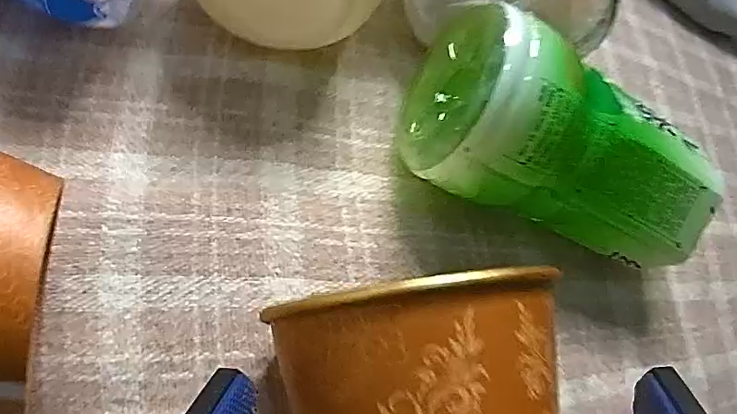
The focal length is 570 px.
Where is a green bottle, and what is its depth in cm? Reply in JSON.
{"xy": [507, 117], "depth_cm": 16.2}
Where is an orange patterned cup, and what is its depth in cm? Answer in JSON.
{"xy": [420, 389], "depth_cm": 10.5}
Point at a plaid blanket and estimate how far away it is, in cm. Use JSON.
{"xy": [235, 176], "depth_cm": 16.7}
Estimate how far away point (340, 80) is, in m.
0.204
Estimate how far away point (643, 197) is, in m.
0.199
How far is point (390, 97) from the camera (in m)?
0.215
